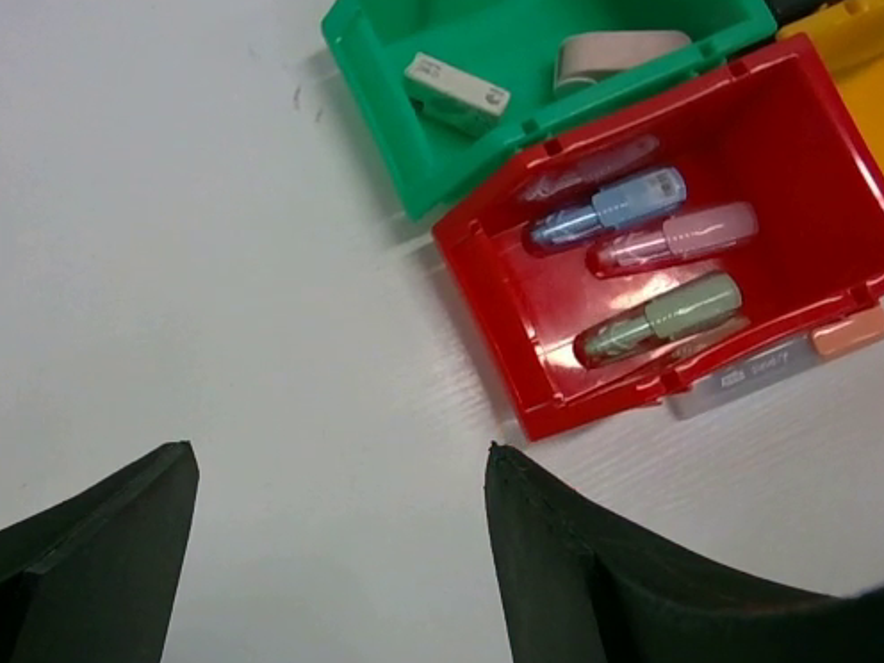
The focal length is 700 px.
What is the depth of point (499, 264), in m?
0.33
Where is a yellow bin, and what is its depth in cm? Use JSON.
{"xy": [870, 38], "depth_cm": 35.0}
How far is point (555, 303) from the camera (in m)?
0.37
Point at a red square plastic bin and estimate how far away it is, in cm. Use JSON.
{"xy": [760, 132], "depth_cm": 34.0}
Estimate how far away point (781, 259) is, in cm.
35.8
